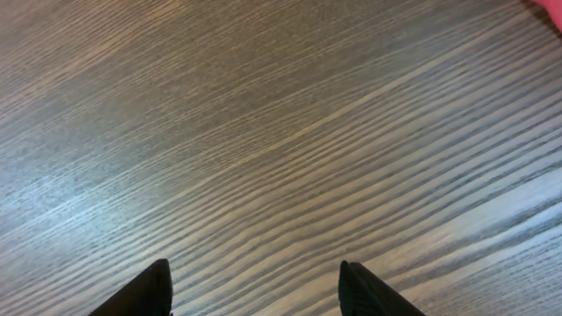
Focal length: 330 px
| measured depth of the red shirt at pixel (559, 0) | 225 mm. |
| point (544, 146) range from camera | 235 mm. |
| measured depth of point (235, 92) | 238 mm. |
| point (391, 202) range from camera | 238 mm. |
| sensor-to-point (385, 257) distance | 240 mm. |
